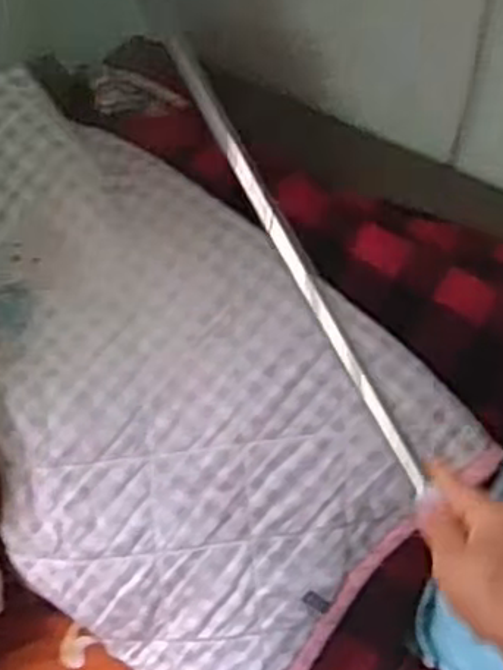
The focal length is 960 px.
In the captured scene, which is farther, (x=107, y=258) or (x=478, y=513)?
(x=107, y=258)

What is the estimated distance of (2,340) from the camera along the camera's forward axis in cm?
100.6

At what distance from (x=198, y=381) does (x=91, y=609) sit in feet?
0.890

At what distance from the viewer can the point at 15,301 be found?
1.007 meters

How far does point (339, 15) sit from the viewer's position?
1.153m

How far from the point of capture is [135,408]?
97.6cm

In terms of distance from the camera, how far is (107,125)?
1.087 m

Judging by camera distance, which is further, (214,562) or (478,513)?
(214,562)

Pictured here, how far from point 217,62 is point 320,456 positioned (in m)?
0.541

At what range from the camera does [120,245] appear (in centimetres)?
98.5

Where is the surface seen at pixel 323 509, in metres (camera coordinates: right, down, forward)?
(0.071, 0.176, 0.956)

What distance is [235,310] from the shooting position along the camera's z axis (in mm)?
965

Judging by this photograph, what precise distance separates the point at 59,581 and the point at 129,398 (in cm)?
21.1

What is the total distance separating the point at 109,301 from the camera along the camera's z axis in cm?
98.6

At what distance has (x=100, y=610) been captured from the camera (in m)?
0.989

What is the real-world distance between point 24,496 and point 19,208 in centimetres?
30.1

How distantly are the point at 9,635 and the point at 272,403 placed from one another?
0.409 meters

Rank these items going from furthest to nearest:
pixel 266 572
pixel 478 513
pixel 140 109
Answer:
pixel 140 109 → pixel 266 572 → pixel 478 513

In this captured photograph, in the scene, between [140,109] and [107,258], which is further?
[140,109]

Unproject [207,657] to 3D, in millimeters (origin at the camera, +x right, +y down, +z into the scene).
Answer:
(-46, 334, 963)

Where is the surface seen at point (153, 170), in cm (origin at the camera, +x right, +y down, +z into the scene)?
(-10.5, -17.0, 102.6)

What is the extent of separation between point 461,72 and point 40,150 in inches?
18.24

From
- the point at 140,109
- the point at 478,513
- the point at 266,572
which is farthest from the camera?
the point at 140,109
